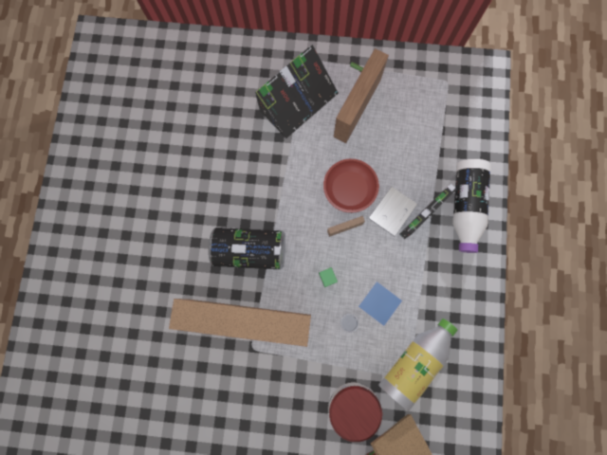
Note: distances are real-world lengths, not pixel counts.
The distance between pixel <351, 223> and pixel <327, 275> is 0.10 m.
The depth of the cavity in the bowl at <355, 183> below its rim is 0.02 m.
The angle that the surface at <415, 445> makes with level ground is 26 deg.
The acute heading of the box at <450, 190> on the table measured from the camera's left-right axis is 44 deg.
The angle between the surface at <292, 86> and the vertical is 45 deg.
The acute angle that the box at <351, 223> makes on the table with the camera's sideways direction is 20 deg.
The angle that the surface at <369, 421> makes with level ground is 0 deg.
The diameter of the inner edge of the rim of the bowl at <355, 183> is 0.09 m.
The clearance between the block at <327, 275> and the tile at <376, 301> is 0.05 m.
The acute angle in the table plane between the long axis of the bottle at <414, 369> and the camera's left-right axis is 50 deg.
